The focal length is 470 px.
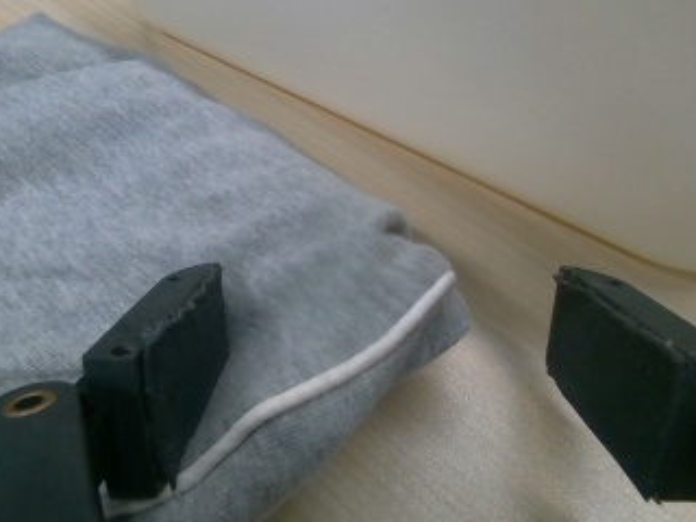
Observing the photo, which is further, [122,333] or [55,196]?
[55,196]

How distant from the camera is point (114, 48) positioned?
0.188 meters

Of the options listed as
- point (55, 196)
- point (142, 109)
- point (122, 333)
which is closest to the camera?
point (122, 333)

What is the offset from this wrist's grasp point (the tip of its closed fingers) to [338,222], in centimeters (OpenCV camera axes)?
(-1.1, -1.6, 0.6)

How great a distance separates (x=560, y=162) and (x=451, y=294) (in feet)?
0.145

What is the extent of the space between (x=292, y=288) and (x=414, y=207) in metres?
0.055

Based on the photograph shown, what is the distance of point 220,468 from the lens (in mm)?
81

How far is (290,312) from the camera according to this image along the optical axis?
99 mm

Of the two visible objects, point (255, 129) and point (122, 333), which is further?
point (255, 129)

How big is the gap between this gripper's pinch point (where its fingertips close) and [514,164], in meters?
0.050

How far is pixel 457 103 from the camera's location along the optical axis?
0.120 meters

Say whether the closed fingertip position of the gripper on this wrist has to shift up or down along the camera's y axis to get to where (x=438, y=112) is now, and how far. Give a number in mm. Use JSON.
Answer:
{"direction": "up", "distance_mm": 47}

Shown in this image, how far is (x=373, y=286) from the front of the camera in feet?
0.330

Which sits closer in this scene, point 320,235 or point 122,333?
point 122,333

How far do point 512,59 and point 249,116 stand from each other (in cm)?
9.8

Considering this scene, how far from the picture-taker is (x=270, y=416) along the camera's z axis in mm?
85

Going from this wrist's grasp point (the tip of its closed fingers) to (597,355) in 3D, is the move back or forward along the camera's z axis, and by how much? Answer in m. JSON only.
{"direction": "back", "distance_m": 0.032}

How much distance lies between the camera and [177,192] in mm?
134

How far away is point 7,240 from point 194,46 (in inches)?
4.37

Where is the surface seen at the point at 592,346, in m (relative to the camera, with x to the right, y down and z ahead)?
(0.042, 0.015, 0.081)

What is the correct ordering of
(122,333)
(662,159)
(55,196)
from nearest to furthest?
(122,333)
(662,159)
(55,196)

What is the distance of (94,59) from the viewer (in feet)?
0.577

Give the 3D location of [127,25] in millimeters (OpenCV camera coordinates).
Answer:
(-99, -105, 209)

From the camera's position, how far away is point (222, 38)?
6.75 inches

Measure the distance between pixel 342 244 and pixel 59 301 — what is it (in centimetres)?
6.8

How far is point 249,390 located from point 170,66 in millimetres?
155

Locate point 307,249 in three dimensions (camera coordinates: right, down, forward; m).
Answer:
(-0.010, -0.003, 0.113)
